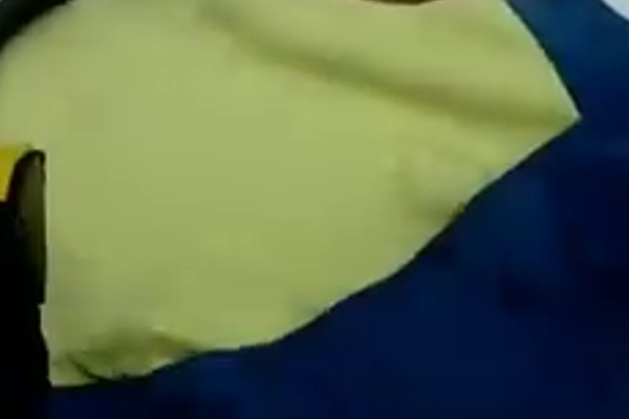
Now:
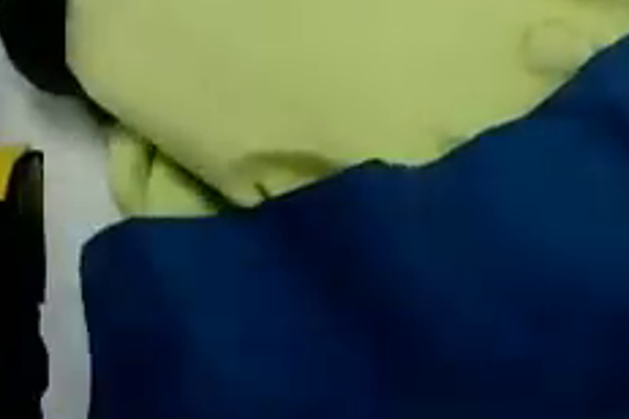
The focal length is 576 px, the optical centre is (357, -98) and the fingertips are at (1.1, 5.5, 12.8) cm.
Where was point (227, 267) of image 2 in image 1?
out of view
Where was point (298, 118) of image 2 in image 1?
[165, 289]
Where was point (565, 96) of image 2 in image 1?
[445, 243]
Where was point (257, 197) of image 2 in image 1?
[140, 369]
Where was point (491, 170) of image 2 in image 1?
[366, 333]
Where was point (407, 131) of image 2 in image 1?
[267, 303]
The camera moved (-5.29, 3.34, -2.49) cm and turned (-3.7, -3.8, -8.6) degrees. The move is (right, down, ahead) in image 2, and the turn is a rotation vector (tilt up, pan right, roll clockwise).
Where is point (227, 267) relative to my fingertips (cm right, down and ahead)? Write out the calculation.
In image 1: out of view, so can't triangulate
Estimated depth ≈ 14.4 cm
Right of the camera ≈ -3.9 cm
Down from the camera ≈ 11.0 cm
From the fingertips = (right, down, depth) − fingertips = (-3.9, 11.0, 14.4) − (1.1, 5.5, 12.8) = (-5.0, 5.5, 1.6) cm
Would closing now pinch that exact spot? no
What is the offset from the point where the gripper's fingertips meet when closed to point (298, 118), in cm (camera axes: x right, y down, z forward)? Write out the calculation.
In image 1: (165, 289)
Lens distortion: too large to triangulate
Estimated depth ≈ 17.9 cm
Right of the camera ≈ -2.0 cm
Down from the camera ≈ 7.1 cm
From the fingertips = (right, down, depth) − fingertips = (-2.0, 7.1, 17.9) − (1.1, 5.5, 12.8) = (-3.1, 1.6, 5.1) cm
Would closing now pinch that exact spot? no
